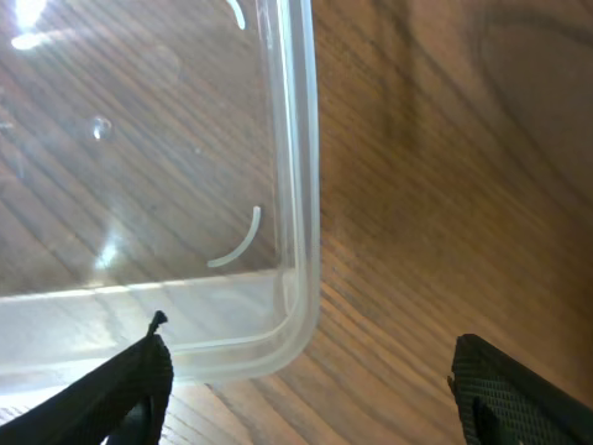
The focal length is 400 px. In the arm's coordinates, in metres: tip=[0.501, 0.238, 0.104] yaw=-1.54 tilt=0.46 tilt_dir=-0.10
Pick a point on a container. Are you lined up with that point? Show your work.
Container: pixel (119, 119)
Going straight down, the gripper lands at: (296, 295)
Gap right in the picture: about -0.089 m
Gap up in the picture: about 0.089 m
Picture right, in the arm's axes = (cos(yaw), sin(yaw)) = (cos(-1.54), sin(-1.54)) = (0.031, -1.000)
Picture up, in the arm's axes = (-sin(yaw), cos(yaw)) = (1.000, 0.031)
Move = gap right * picture right + gap up * picture up = -0.089 * (0.031, -1.000) + 0.089 * (1.000, 0.031) = (0.086, 0.092) m
New position = tip + move = (0.501, 0.238) + (0.086, 0.092) = (0.587, 0.330) m
Distance to move = sqrt(0.086^2 + 0.092^2) = 0.126 m
Lined up (within 0.02 m)? 0.126 >= 0.02, so no
